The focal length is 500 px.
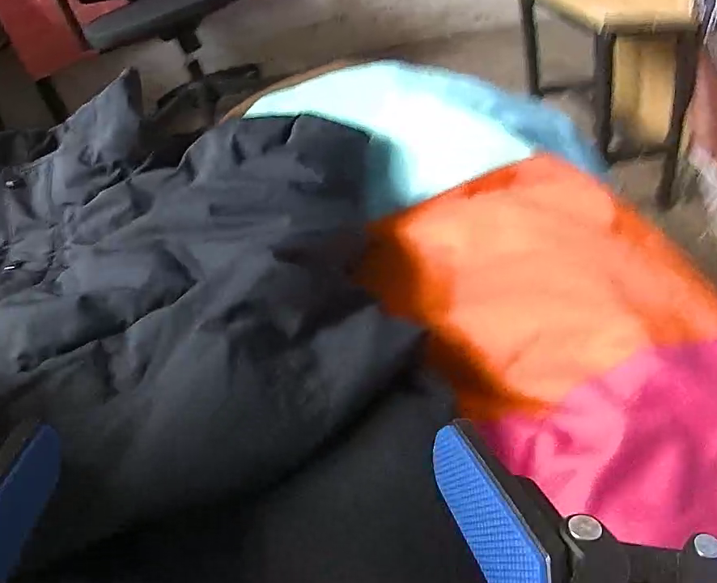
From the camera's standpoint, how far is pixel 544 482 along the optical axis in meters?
0.175

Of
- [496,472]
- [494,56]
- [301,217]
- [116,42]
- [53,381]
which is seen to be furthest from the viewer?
[494,56]

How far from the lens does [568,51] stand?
1409 millimetres

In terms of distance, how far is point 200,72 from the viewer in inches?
50.55

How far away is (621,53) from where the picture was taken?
0.998 m

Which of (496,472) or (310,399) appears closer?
(496,472)

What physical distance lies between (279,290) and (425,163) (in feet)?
0.565

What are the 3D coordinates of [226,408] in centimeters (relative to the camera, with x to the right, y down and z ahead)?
(-4.6, 4.2, 17.0)

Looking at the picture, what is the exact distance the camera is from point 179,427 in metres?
0.168

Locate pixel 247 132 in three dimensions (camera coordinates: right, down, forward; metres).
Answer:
(-0.077, -0.115, 0.340)

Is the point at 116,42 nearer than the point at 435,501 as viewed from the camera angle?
No

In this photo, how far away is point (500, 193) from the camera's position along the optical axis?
1.003ft

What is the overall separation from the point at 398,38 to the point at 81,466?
1756 millimetres

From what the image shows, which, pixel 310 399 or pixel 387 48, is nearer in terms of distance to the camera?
pixel 310 399

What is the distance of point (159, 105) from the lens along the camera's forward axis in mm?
1541

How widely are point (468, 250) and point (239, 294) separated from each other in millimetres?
135

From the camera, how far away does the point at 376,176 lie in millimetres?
339

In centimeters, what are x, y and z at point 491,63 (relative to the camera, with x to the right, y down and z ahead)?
(45.2, -70.3, 143.2)

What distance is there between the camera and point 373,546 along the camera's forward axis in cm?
15.1

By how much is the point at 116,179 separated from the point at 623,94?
47.47 inches

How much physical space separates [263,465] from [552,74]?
1487 mm

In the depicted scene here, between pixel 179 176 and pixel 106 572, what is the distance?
0.904 feet

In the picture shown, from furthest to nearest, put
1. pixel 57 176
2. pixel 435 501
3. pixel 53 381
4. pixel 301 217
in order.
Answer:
pixel 57 176, pixel 301 217, pixel 53 381, pixel 435 501
